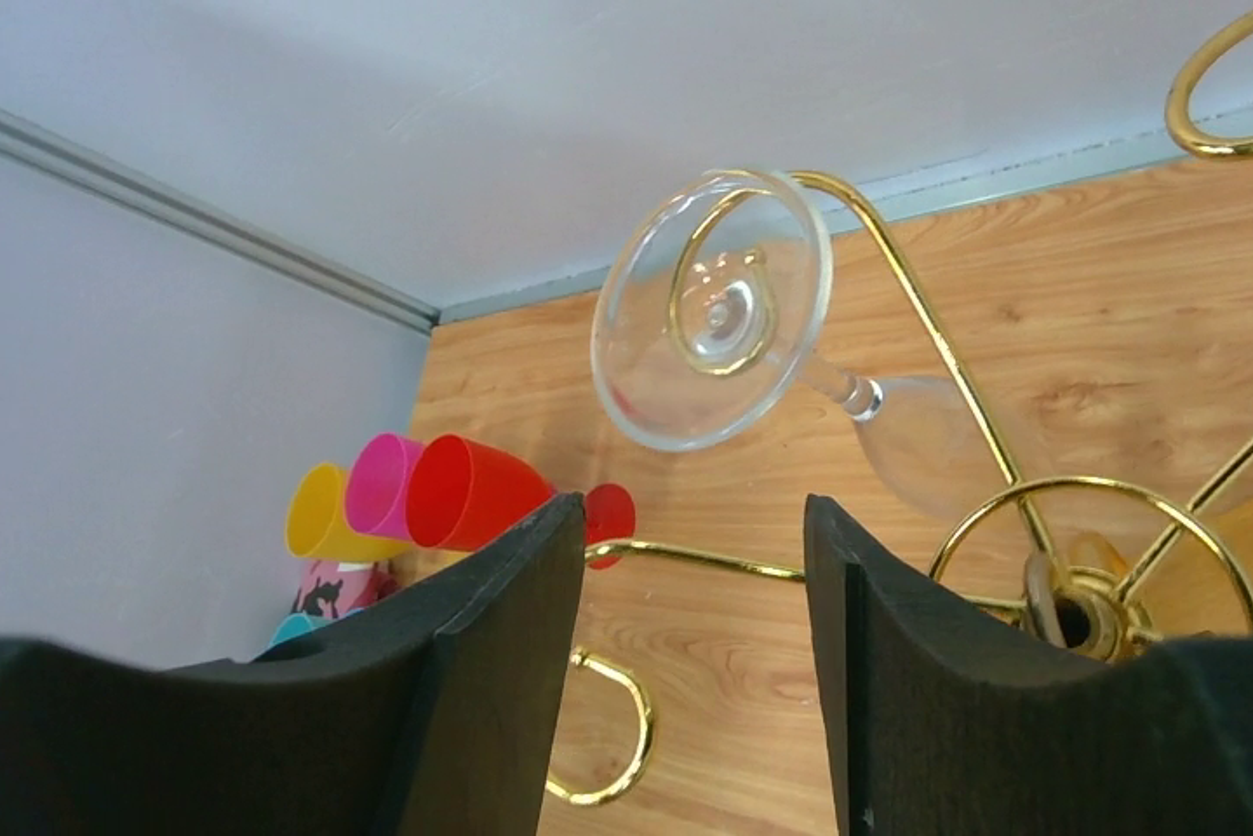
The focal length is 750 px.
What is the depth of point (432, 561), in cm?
78.9
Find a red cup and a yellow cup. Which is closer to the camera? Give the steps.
Red cup: pixel (475, 488), depth ~ 50.9 cm
Yellow cup: pixel (321, 539), depth ~ 63.7 cm
Compare the depths: 50.9 < 63.7
Answer: red cup
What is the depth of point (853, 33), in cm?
44.4
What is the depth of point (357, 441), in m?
0.903
